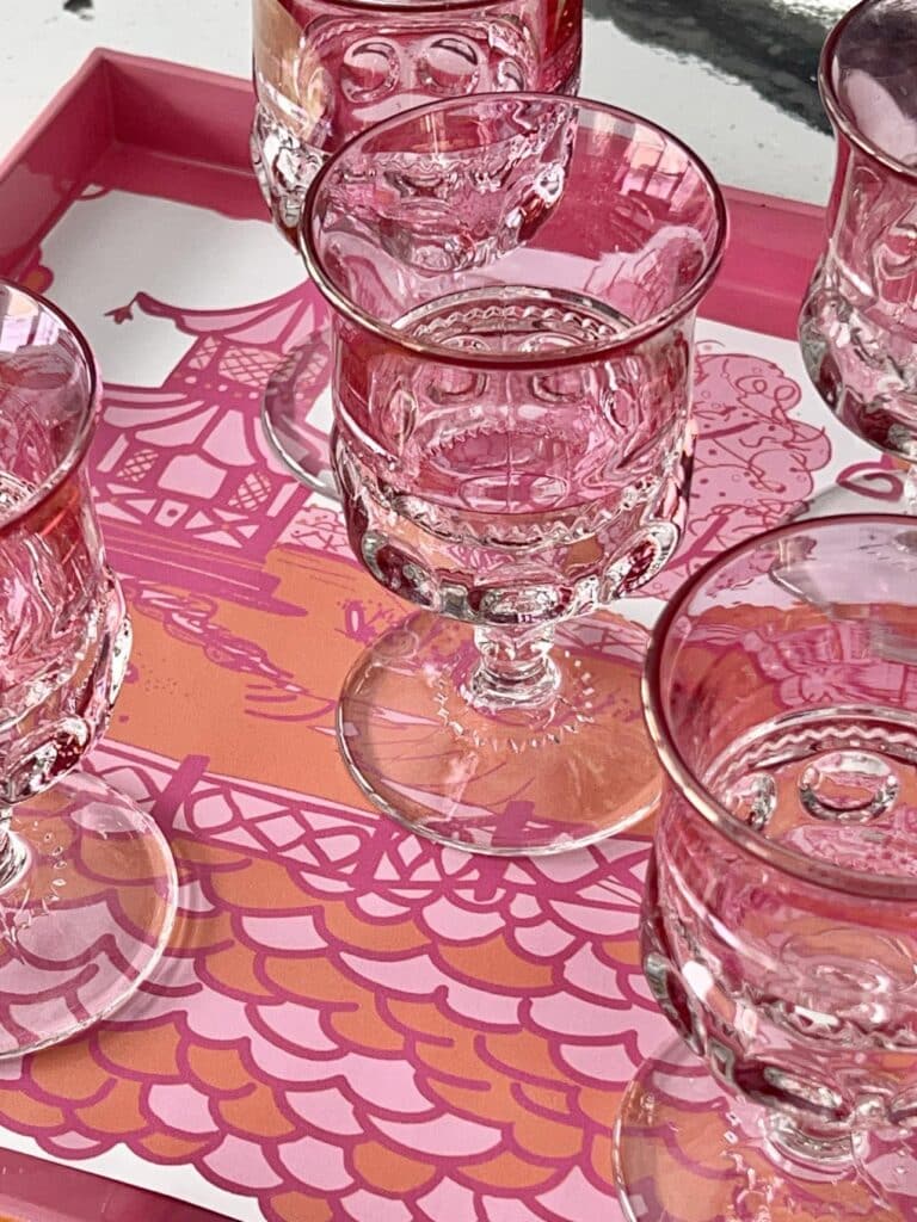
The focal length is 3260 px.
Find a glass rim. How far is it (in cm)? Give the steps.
Pixel: (514, 358)
Edge pixels: (301, 248), (722, 252)
Apparent size = sqrt((722 - 301)**2 + (252 - 248)**2) = 421 px
Actual size ~ 7.9 cm
Distance = focal length * actual size / apparent size = 3260 * 7.9 / 421 = 61.2 cm
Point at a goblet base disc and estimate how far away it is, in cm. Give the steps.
Pixel: (504, 750)
Edge pixels: (338, 724), (656, 757)
Apparent size = sqrt((656 - 338)**2 + (757 - 724)**2) = 320 px
Actual size ~ 7.0 cm
Distance = focal length * actual size / apparent size = 3260 * 7.0 / 320 = 71.3 cm
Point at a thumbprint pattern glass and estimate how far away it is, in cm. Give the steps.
Pixel: (510, 443)
Edge pixels: (492, 852), (522, 94)
Apparent size = sqrt((522 - 492)**2 + (852 - 94)**2) = 759 px
Actual size ~ 15.6 cm
Distance = focal length * actual size / apparent size = 3260 * 15.6 / 759 = 67.0 cm
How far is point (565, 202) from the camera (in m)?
0.681
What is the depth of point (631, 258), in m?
0.666
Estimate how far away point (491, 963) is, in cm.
66.0
